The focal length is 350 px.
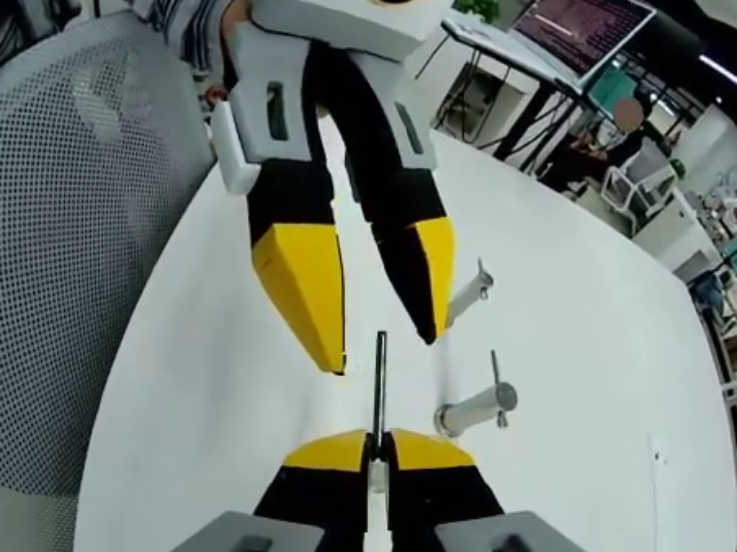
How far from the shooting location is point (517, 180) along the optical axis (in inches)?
20.31

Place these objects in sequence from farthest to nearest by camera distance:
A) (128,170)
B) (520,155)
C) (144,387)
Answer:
(520,155) > (128,170) > (144,387)

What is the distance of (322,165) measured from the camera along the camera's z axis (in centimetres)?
10.9

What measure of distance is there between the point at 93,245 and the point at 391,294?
0.23 meters

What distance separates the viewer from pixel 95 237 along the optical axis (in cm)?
18.2

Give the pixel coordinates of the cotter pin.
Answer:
(379, 371)

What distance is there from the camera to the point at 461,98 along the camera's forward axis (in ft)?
7.08

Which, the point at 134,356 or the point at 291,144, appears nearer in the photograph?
the point at 291,144

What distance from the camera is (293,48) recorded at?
109mm

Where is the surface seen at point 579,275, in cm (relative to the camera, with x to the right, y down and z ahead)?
(30.1, -0.2, 42.9)

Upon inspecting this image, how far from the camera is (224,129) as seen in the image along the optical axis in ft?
0.32

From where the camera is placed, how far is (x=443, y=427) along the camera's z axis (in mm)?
227

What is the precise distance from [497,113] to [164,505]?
2.25 m

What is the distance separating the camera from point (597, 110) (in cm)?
128.6

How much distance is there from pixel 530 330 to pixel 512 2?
3255 millimetres

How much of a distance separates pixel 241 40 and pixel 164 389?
190 mm

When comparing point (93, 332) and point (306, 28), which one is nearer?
point (306, 28)

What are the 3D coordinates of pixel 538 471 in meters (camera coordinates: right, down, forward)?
(0.145, 0.164, 0.234)
